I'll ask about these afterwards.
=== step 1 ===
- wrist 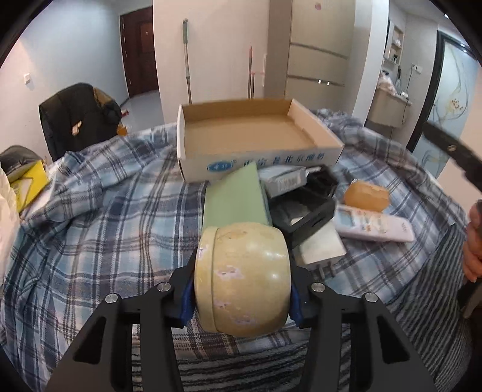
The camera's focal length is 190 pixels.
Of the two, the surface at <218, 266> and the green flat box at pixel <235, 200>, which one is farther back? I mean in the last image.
the green flat box at pixel <235, 200>

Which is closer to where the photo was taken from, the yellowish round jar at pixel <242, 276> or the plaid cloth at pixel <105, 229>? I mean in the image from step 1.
the yellowish round jar

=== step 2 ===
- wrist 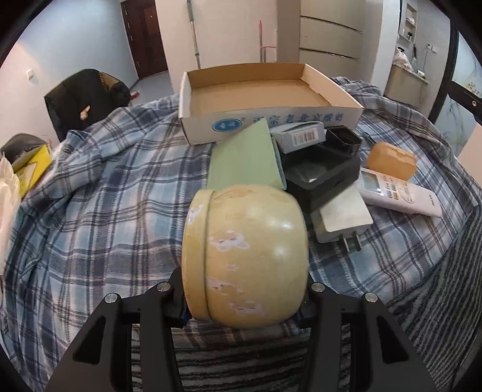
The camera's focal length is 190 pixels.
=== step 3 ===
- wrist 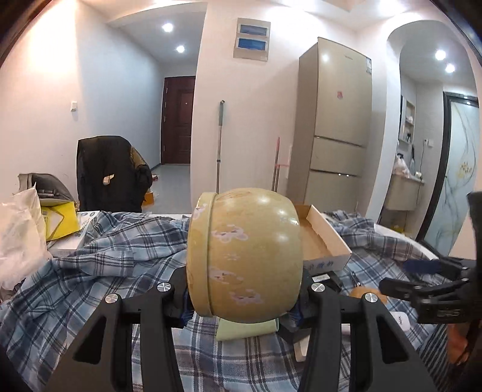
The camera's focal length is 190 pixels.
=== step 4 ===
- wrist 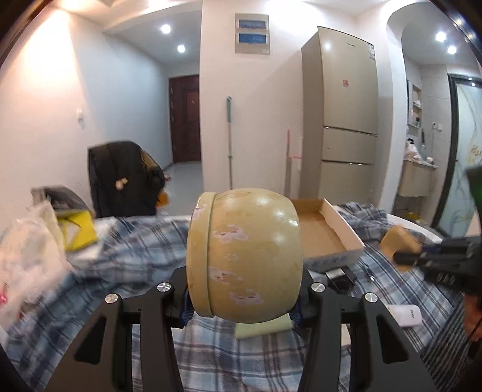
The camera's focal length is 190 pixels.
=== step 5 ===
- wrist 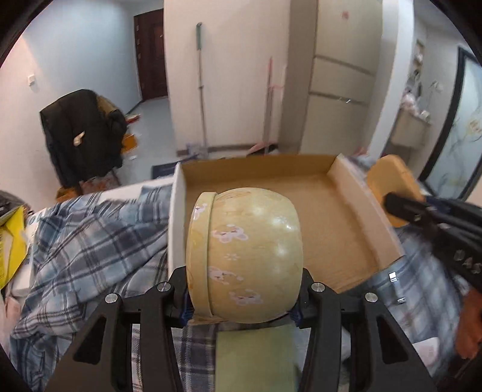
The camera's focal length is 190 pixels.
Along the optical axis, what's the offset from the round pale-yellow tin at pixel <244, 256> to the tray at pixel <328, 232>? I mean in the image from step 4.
roughly 308 mm

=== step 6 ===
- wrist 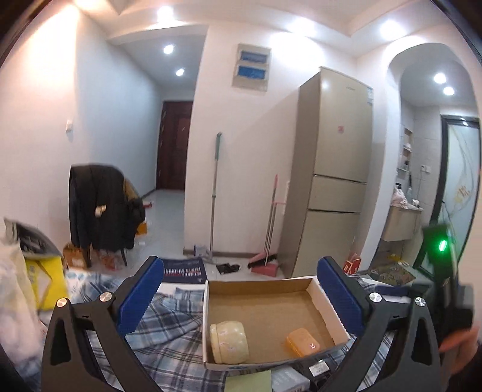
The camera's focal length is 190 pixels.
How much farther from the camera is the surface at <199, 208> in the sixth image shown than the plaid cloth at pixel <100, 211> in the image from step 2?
1530 mm

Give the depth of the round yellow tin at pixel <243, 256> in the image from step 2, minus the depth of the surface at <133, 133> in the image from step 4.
-2351 mm

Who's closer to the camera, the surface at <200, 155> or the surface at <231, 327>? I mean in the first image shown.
the surface at <231, 327>

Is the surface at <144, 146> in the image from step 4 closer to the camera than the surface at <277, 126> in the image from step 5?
no

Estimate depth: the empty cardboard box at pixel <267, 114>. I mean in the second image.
roughly 186 mm

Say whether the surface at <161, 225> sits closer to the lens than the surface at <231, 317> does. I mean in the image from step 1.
no

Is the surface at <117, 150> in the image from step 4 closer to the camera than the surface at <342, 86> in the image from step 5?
no

